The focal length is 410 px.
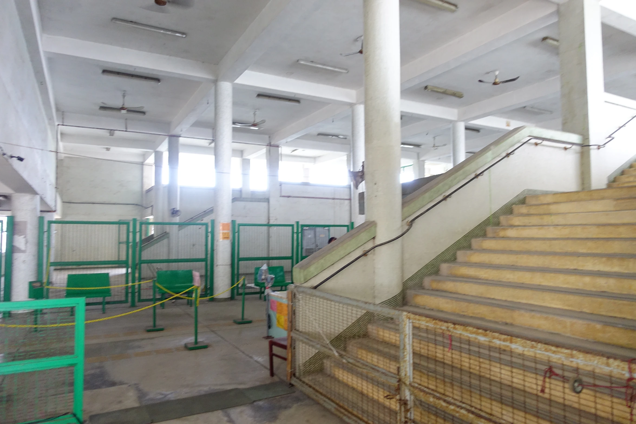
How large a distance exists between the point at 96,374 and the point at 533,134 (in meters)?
7.11

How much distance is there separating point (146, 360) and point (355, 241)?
3.51 m

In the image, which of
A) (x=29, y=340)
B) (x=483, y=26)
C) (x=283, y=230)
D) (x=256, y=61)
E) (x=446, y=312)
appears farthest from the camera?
(x=283, y=230)

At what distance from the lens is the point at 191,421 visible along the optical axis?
3.99 meters

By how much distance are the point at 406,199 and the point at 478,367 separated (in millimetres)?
2627

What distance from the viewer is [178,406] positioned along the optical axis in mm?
4320

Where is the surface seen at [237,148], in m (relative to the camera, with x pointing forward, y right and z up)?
(23.00, -4.51, 3.53)

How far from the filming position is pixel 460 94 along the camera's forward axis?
14.4m

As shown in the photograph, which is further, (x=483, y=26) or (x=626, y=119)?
(x=483, y=26)

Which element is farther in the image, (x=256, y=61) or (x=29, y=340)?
(x=256, y=61)

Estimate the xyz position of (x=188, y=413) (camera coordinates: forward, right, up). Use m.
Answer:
(4.16, -1.31, -2.03)

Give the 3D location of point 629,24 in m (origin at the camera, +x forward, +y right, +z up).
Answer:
(8.38, 6.34, 3.82)

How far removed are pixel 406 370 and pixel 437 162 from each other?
2650cm

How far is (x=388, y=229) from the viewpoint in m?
5.39

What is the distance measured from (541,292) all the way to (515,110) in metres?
15.1

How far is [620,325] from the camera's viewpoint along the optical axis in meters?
3.26

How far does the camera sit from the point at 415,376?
12.5 feet

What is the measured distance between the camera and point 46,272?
938 centimetres

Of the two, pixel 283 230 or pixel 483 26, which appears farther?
pixel 283 230

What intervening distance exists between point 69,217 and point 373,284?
72.0 feet

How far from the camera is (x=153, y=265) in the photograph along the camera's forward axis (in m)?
15.3

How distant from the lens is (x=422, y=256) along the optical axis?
5.65 metres

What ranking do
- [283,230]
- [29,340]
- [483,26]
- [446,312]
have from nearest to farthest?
[446,312] → [29,340] → [483,26] → [283,230]
